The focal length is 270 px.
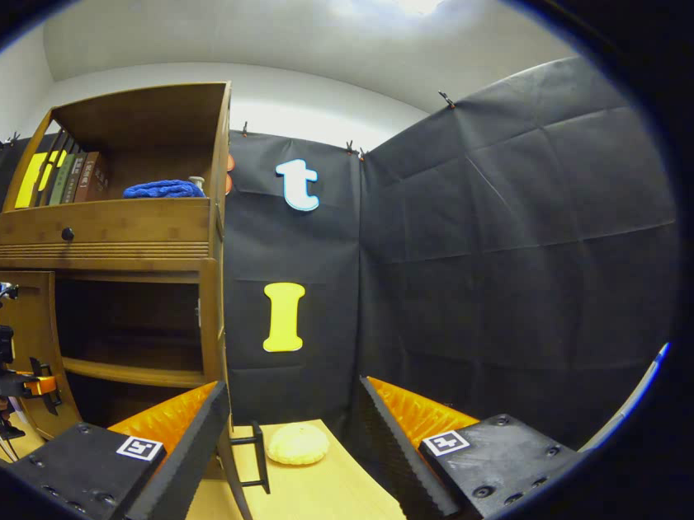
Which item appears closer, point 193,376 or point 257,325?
point 193,376

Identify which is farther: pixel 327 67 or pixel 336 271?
pixel 327 67

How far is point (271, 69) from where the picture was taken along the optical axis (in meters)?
1.404

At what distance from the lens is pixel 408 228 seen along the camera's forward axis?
3.589ft

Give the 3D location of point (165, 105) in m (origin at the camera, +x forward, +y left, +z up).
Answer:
(0.522, 0.500, 0.540)

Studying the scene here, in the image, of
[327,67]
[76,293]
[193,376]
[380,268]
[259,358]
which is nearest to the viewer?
[193,376]

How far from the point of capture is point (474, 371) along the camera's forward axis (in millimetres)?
708

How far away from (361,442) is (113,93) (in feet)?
6.074

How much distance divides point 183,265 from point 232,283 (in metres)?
0.608

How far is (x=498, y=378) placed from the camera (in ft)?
2.053

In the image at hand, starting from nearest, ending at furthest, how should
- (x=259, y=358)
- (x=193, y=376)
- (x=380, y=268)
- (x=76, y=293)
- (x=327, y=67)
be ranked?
(x=193, y=376) → (x=76, y=293) → (x=259, y=358) → (x=380, y=268) → (x=327, y=67)

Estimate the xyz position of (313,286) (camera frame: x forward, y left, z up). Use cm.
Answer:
(117.4, 14.9, -13.4)

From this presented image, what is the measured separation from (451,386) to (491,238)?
55.3 centimetres

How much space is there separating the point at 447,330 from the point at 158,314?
99.6 centimetres

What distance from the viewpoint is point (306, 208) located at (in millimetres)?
1208

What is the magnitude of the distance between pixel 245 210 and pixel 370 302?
2.425ft

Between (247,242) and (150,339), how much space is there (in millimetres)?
584

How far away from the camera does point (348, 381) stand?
1.210m

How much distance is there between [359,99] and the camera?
1.709 m

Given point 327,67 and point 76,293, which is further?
point 327,67

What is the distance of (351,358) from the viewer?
1.237 metres

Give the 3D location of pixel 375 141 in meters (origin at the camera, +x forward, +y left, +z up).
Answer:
(1.614, -0.224, 0.888)

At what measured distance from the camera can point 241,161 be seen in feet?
3.572
